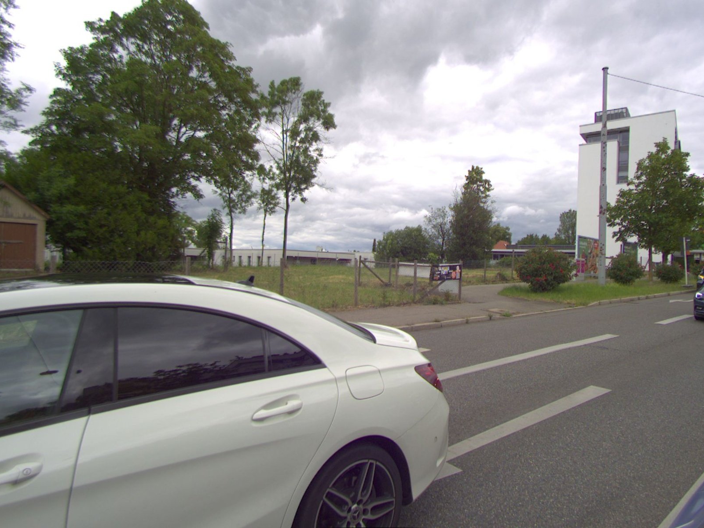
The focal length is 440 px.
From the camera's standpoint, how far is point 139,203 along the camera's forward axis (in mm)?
23126

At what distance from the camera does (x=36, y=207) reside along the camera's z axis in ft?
66.0

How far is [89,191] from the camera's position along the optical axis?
69.3 ft

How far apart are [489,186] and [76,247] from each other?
180 feet

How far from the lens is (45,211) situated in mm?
20428

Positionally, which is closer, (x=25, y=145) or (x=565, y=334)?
(x=565, y=334)

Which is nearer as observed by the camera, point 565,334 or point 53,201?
point 565,334

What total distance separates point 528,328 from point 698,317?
6.07m

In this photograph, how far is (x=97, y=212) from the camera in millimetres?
20991

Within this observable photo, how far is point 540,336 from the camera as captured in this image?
8597 millimetres

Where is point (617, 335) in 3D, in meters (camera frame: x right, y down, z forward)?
(5.43, 1.40, 8.68)

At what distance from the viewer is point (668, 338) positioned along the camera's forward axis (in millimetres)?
8336

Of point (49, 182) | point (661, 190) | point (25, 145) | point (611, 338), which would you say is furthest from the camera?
point (661, 190)

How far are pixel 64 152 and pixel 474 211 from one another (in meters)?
46.0

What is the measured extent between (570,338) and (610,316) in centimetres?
458

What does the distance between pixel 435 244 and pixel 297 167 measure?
31.5 m

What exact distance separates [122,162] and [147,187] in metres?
2.89

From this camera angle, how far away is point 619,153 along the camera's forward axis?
68.6 meters

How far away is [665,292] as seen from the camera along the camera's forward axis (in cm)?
1969

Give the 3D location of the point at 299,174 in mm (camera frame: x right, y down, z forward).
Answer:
(-3679, -6152, 31397)

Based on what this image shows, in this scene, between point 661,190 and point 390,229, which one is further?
point 390,229

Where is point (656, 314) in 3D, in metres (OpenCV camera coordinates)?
(8.80, 1.40, 12.19)

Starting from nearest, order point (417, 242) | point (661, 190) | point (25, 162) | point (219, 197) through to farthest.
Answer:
point (25, 162)
point (661, 190)
point (219, 197)
point (417, 242)
